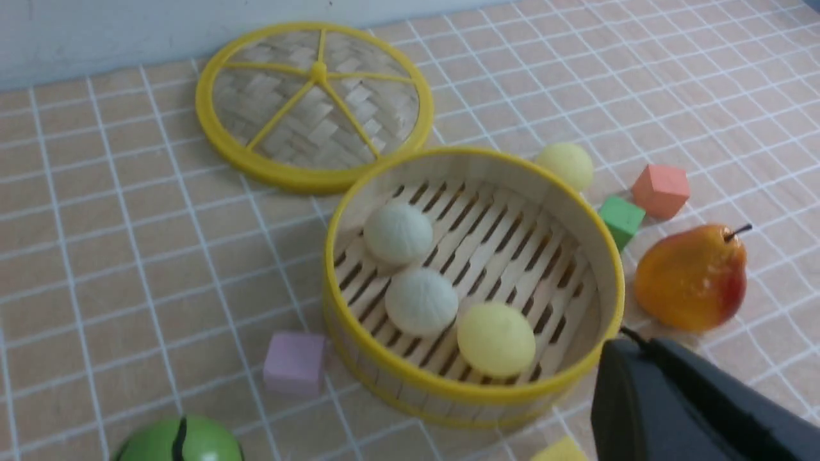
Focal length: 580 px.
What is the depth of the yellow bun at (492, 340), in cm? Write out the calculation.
Actual size ~ 5.2 cm
Opposite edges: (457, 340), (535, 340)
Size in the image = 535 - 457 = 78 px
Depth = focal length * actual size / size in the image = 580 * 5.2 / 78 = 38.7 cm
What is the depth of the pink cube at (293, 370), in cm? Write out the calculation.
Actual size ~ 4.1 cm
Opposite edges: (291, 393), (298, 332)
Size in the image = sqrt((298 - 291)**2 + (393 - 332)**2) = 61 px
Depth = focal length * actual size / size in the image = 580 * 4.1 / 61 = 39.0 cm
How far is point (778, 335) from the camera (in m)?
0.49
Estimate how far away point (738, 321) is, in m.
0.49
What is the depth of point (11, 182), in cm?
46.7
